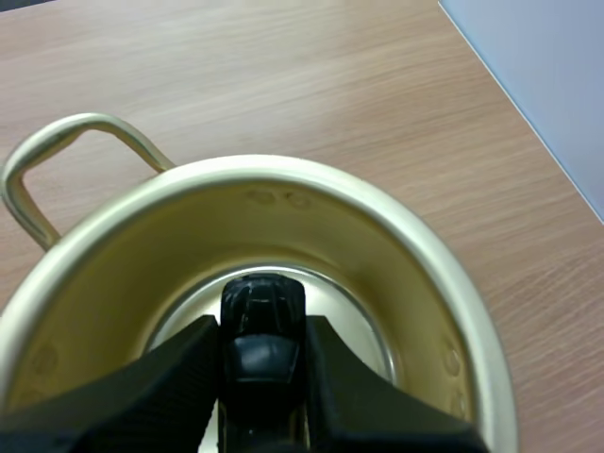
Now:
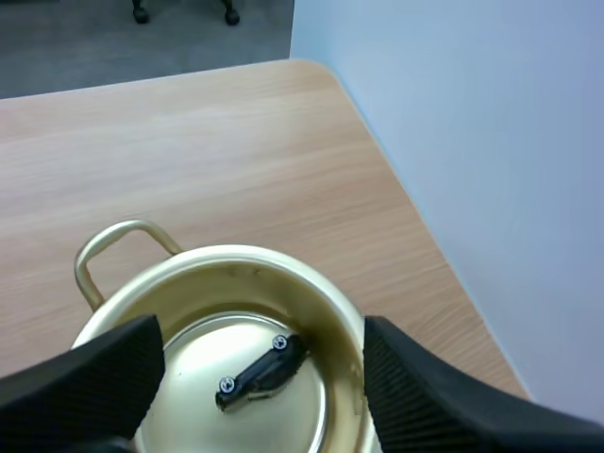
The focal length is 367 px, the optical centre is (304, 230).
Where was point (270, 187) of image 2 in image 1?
[313, 97]
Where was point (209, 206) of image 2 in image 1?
[234, 125]
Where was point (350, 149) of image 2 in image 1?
[424, 43]
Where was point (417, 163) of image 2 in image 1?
[531, 43]
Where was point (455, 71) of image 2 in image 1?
out of view
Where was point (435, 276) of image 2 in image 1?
[558, 210]
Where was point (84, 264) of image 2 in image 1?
[18, 179]
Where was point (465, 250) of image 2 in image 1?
out of view
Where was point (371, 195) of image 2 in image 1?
[456, 102]
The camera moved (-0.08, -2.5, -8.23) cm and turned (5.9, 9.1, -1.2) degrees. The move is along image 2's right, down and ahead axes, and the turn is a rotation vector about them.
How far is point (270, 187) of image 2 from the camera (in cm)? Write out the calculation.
Same point in image 1: (313, 97)
Lens distortion: small
With the camera's turn undone = (313, 97) rotated by (-5.9, -9.1, 1.2) degrees = (257, 137)
Shift in y = 137 - 187 = -50 px
Pixels from centre = 137 - 230 = -93 px
Depth = (focal length · move down - pixels from centre · move ahead) / shift = (367 · (-2.5) - (-93) · (-8.23)) / (-50) = (-917.5 - 765.39) / (-50) = -1682.89 / (-50) = 33.7 cm
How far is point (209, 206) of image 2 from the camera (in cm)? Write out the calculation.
Same point in image 1: (234, 125)
Lens distortion: small
With the camera's turn undone = (234, 125) rotated by (-5.9, -9.1, 1.2) degrees = (176, 159)
Shift in y = 159 - 206 = -47 px
Pixels from centre = 159 - 230 = -71 px
Depth = (focal length · move down - pixels from centre · move ahead) / shift = (367 · (-2.5) - (-71) · (-8.23)) / (-47) = (-917.5 - 584.33) / (-47) = -1501.83 / (-47) = 32.0 cm
